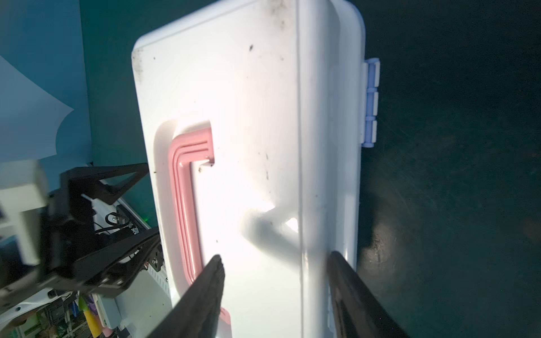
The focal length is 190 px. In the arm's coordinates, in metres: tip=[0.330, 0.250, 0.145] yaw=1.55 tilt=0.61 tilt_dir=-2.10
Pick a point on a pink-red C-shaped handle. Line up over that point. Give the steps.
Pink-red C-shaped handle: pixel (184, 205)
Where the gripper would land: (331, 189)
Offset right in the image ≈ -0.064 m
Offset up in the image ≈ 0.017 m, after correcting for the viewing angle (in raw pixels, the point is below the landing spot)
Image right, in the arm's axes = (cos(yaw), sin(yaw)) = (cos(1.55), sin(1.55)) = (0.021, 1.000)
Image up, in the arm's axes = (-sin(yaw), cos(yaw)) = (-1.000, 0.021)
Move = offset right · image right + offset up · image up = -0.064 · (0.021, 1.000) + 0.017 · (-1.000, 0.021) = (-0.018, -0.064) m
Target = tip + move = (0.330, 0.250) + (-0.018, -0.064) = (0.312, 0.186) m
Length of the move = √((-0.018)² + (-0.064)²) = 0.066 m
Lined up already (within 0.02 m)? 0.066 ≥ 0.02, so no
